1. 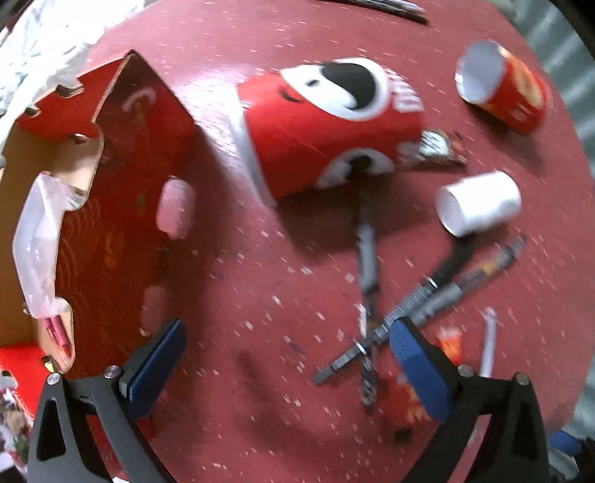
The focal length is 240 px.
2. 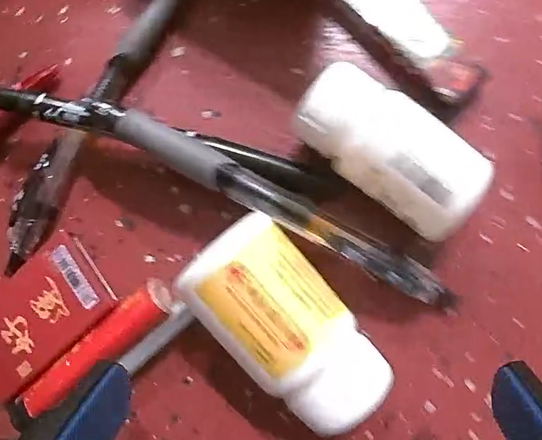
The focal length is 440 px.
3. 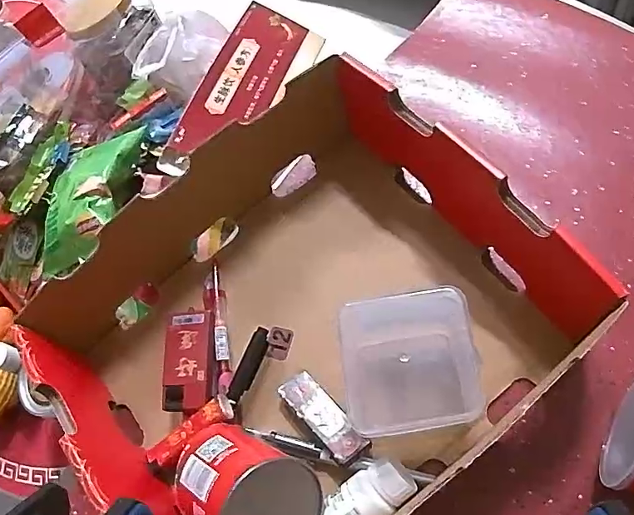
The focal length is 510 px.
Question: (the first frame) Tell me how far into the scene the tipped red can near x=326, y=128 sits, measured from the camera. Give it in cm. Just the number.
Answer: 8.3

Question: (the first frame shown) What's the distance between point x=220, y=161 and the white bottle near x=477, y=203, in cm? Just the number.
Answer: 15.9

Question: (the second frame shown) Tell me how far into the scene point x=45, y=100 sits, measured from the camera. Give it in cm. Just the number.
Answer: 14.0

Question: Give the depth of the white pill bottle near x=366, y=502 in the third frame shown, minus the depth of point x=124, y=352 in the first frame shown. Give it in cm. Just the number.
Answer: 13.2

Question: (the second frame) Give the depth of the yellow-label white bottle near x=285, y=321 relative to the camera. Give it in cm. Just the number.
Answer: 11.3

